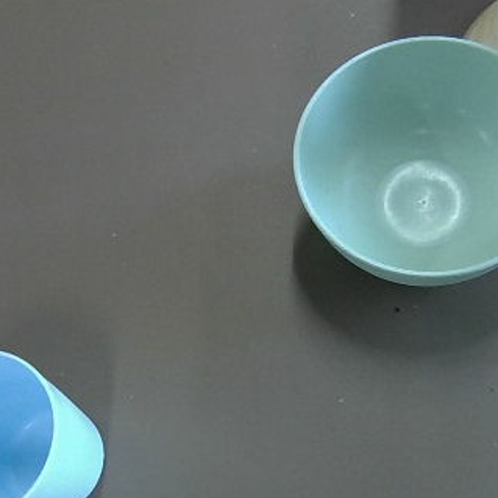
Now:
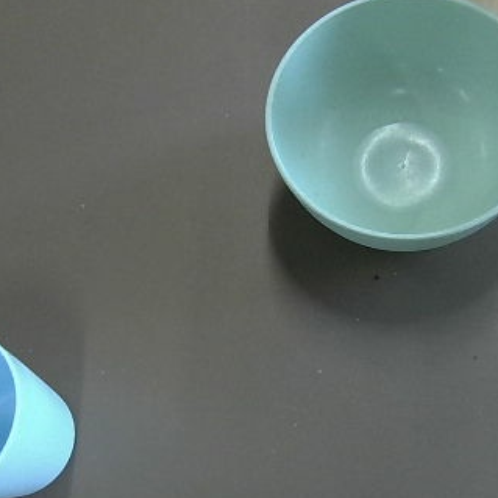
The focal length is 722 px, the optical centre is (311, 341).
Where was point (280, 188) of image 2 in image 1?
[305, 222]
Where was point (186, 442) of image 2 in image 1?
[211, 467]
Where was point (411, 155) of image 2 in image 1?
[432, 191]
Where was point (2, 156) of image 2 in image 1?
[38, 186]
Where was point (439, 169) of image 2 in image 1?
[459, 206]
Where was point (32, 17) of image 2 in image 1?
[68, 53]
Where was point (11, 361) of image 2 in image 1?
[49, 388]
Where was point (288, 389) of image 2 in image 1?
[310, 417]
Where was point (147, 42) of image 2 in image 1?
[178, 79]
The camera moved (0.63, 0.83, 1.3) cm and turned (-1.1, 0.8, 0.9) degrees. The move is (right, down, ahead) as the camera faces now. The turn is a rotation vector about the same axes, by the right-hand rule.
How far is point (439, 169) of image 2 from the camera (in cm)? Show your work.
In image 1: (459, 206)
Lens distortion: small
Without the rotation = (459, 206) rotated by (1.1, -0.8, -0.9) degrees = (447, 190)
Disparity in y = 190 − 169 = 21 px
Pixels from centre = 190 − 341 = -151 px
Depth = (focal length × move down − pixels from centre × move ahead) / disparity = (722 × 0.83 − (-151) × 1.3) / 21 = (599.26 − (-196.3)) / 21 = 795.56 / 21 = 37.9 cm
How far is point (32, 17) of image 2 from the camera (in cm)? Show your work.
In image 1: (68, 53)
Lens distortion: small
Without the rotation = (68, 53) rotated by (1.1, -0.8, -0.9) degrees = (50, 39)
Disparity in y = 39 − 17 = 22 px
Pixels from centre = 39 − 341 = -302 px
Depth = (focal length × move down − pixels from centre × move ahead) / disparity = (722 × 0.83 − (-302) × 1.3) / 22 = (599.26 − (-392.6)) / 22 = 991.86 / 22 = 45.1 cm
